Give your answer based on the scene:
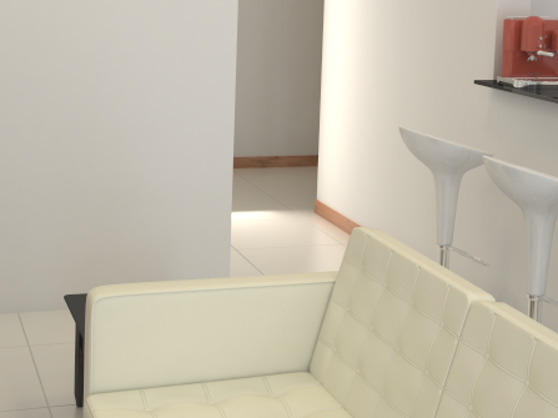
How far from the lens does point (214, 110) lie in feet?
18.5

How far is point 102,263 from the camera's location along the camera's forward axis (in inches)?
221

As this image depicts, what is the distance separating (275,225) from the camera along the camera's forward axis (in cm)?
748

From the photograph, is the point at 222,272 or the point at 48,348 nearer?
the point at 48,348

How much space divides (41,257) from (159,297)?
86.1 inches

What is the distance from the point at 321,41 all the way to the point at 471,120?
3861 millimetres

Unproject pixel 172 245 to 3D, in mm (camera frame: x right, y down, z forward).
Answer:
(-543, 181, 5713)

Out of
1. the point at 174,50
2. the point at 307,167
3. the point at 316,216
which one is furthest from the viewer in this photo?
the point at 307,167

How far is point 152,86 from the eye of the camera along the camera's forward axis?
5.49m

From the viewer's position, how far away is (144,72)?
5.46 metres

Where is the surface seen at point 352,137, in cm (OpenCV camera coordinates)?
(48, -46, 720)

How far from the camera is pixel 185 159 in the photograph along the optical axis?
18.5 feet

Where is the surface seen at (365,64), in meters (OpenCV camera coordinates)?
(0.55, -0.91, 6.95)

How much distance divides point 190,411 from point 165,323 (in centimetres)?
29

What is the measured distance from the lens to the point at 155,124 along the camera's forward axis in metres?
5.54

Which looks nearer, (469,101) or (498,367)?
(498,367)

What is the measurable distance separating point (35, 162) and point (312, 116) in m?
4.42

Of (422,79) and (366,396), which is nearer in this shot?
(366,396)

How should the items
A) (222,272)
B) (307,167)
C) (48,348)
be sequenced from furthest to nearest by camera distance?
(307,167) > (222,272) > (48,348)

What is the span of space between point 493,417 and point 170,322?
1.16m

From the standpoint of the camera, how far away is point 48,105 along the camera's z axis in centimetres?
534

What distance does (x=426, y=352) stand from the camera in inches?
120

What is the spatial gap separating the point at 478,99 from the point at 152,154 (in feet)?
5.50
